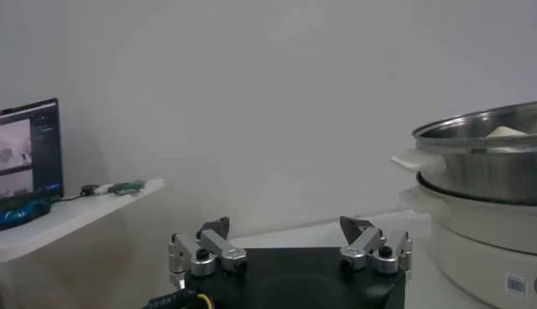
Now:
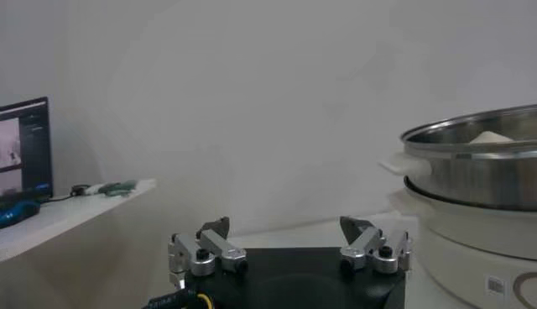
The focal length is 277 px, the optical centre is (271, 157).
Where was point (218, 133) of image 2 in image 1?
[225, 133]
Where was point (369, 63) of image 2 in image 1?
[378, 59]
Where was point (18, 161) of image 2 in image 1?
[29, 162]
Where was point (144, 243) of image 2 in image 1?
[153, 242]
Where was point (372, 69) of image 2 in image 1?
[381, 65]
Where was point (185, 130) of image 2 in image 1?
[192, 130]
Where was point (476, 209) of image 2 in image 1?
[493, 205]
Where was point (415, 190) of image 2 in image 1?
[429, 186]
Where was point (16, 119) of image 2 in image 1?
[27, 120]
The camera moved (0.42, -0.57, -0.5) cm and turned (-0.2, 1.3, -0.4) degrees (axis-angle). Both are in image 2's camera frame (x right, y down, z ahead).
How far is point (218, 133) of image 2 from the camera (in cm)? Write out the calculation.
Match in image 1: (225, 133)
Lens distortion: small
Corrected for the turn = (225, 133) rotated by (0.2, -1.3, 0.4) degrees = (219, 132)
Disparity in x = 219 − 218 = 1 px, too small to triangulate
Depth ≈ 71.8 cm
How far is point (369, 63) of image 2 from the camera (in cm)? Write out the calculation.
Match in image 1: (378, 59)
Lens distortion: small
Corrected for the turn = (378, 59) rotated by (0.2, -1.3, 0.4) degrees = (372, 59)
Disparity in y = 59 − 63 = -4 px, too small to triangulate
Depth ≈ 65.0 cm
